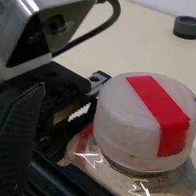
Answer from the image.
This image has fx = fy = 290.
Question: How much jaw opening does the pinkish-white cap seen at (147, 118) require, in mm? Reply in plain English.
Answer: The real width of the pinkish-white cap seen at (147, 118) is roughly 37 mm.

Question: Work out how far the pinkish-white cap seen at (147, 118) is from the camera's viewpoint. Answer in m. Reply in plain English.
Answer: The z-distance from the camera to the pinkish-white cap seen at (147, 118) is 0.10 m.

